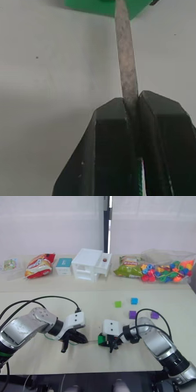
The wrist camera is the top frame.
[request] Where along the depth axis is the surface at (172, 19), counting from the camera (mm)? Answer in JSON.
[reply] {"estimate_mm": 135}
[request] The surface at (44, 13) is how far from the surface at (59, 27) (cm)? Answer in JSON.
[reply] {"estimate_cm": 0.7}
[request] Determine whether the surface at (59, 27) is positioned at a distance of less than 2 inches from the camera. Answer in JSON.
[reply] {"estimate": false}
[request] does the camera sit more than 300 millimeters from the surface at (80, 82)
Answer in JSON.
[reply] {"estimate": false}
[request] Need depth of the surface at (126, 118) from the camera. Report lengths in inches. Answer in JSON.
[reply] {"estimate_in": 3.1}
